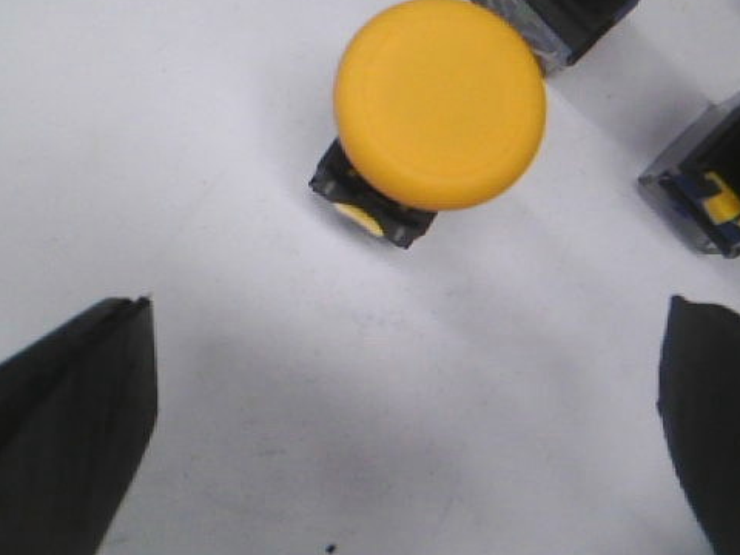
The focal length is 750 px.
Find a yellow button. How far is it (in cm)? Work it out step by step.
Position in the image: (438, 88)
Edges: (335, 104), (544, 104)
Apparent size = 544 - 335 = 209 px
True size ≈ 3.7 cm
Distance = focal length × true size / apparent size = 750 × 3.7 / 209 = 13.3 cm
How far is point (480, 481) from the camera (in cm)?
19.6
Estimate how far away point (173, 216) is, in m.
0.194
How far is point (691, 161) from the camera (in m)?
0.190
